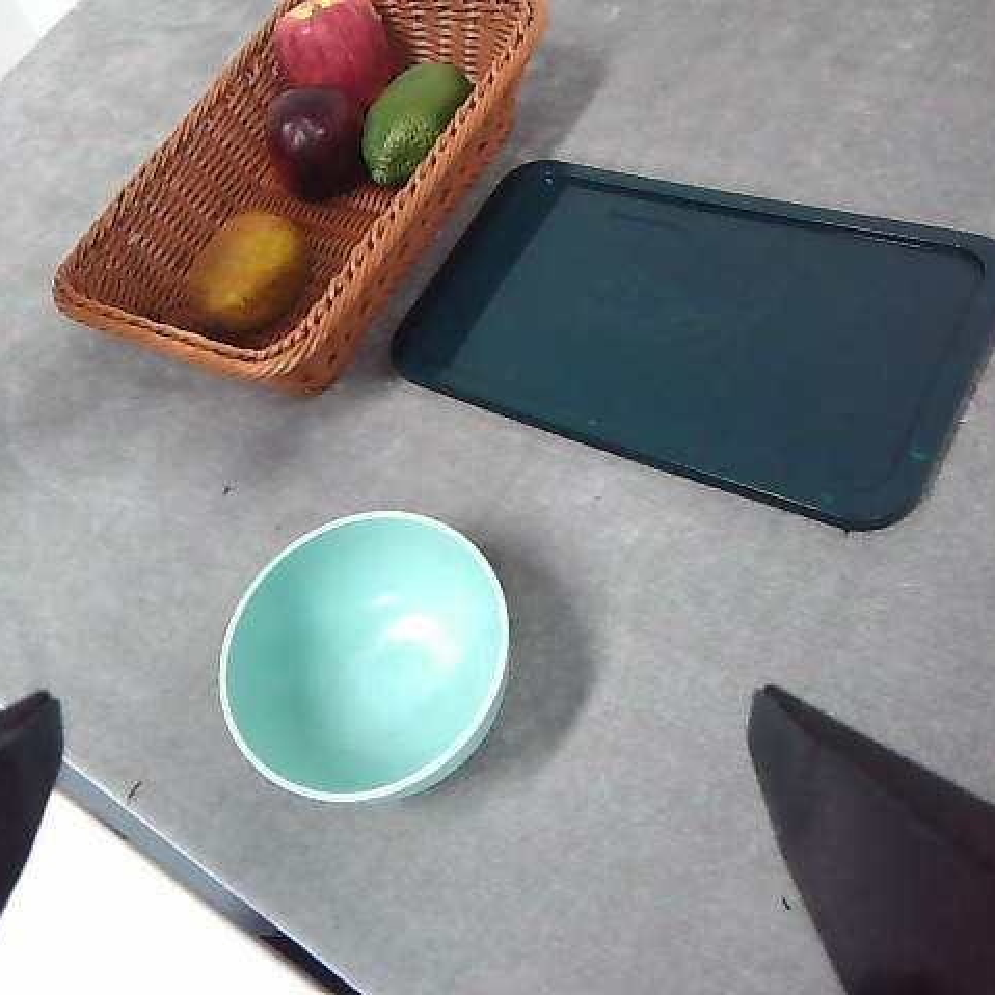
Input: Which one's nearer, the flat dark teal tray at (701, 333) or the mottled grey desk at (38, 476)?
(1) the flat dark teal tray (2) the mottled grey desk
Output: 1
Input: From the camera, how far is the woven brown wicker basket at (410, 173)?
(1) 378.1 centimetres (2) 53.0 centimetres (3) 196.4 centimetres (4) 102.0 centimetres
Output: 2
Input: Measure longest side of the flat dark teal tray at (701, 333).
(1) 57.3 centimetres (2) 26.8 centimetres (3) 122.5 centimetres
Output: 2
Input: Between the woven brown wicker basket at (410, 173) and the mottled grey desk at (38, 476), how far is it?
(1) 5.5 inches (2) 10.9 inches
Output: 2
